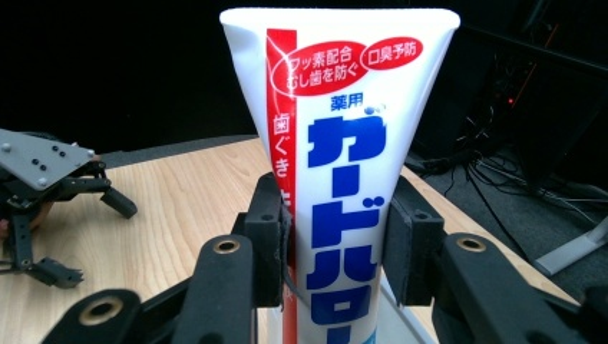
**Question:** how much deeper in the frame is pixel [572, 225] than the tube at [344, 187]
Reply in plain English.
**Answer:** Along the viewing axis, pixel [572, 225] lies beyond the tube at [344, 187] by 57.0 inches.

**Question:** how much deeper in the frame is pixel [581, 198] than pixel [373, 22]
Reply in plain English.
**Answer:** Along the viewing axis, pixel [581, 198] lies beyond pixel [373, 22] by 63.4 inches.

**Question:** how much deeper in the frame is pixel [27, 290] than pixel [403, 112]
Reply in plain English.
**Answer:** Along the viewing axis, pixel [27, 290] lies beyond pixel [403, 112] by 8.7 inches.

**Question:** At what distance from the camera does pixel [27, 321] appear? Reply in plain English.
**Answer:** The camera is separated from pixel [27, 321] by 10.8 inches.

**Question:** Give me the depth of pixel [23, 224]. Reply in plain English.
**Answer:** Looking through the camera, pixel [23, 224] is about 10.9 inches away.

